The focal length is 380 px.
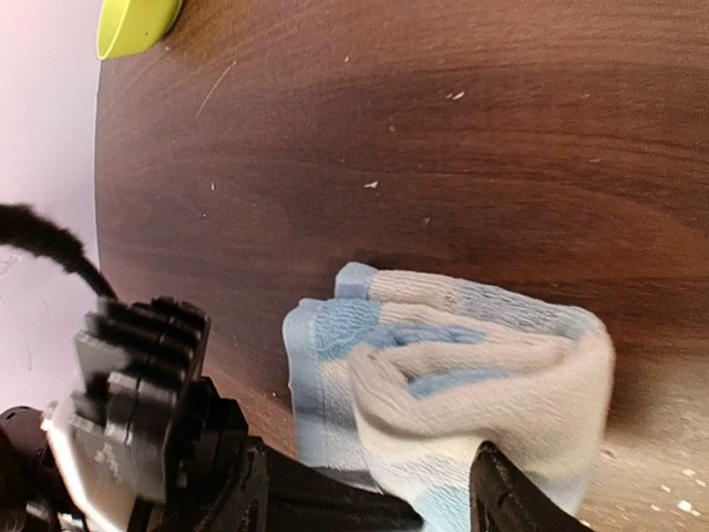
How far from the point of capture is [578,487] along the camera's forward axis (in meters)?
0.087

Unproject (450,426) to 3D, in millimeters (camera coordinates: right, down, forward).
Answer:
(24, 44, 93)

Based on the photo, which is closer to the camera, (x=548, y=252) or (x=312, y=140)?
(x=548, y=252)

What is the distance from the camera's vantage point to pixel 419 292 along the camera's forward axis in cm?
12.6

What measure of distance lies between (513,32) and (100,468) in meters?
0.166

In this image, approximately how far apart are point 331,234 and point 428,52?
3.30 inches

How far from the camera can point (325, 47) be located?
0.148 m

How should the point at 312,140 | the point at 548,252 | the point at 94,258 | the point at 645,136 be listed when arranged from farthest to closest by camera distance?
the point at 94,258
the point at 312,140
the point at 548,252
the point at 645,136

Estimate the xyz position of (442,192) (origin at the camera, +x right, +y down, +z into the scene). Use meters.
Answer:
(0.028, -0.025, 0.126)

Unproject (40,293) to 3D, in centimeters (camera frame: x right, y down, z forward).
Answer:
(-48.7, 4.5, 42.7)

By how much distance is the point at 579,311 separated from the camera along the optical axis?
0.324 ft

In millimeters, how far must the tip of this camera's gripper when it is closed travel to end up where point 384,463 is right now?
24

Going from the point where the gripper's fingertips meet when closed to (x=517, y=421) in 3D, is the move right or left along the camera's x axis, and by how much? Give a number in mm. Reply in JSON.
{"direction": "right", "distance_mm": 39}

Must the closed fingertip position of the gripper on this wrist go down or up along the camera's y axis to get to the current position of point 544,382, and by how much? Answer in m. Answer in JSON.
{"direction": "up", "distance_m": 0.024}

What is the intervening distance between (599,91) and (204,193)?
0.721 ft

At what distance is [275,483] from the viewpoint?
112 mm

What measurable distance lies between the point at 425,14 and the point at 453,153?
55mm

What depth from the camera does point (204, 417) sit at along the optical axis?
136 mm

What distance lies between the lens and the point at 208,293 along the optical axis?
0.238m

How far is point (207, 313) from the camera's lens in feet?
0.799

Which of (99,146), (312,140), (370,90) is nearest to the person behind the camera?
(370,90)

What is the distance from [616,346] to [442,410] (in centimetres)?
5.8

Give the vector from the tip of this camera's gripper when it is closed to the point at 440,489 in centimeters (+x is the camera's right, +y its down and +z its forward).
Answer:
(2.4, 1.8, 1.2)

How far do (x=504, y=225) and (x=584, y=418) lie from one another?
0.208 feet

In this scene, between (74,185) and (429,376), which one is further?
(74,185)

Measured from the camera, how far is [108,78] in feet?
1.239
